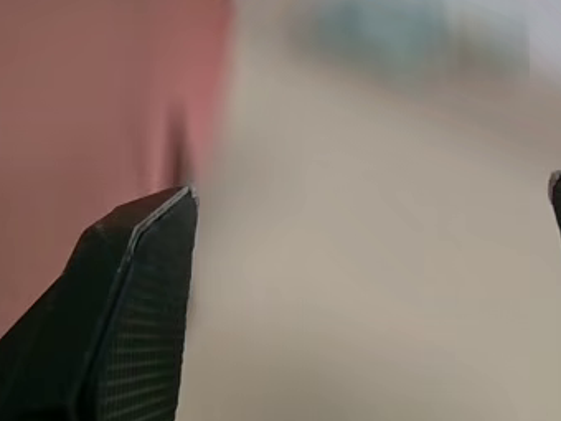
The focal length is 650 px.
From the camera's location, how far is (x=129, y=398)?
0.071 m

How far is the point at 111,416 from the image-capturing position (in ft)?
0.215

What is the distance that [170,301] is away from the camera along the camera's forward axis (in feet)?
0.283

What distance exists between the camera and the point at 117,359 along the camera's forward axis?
67 mm
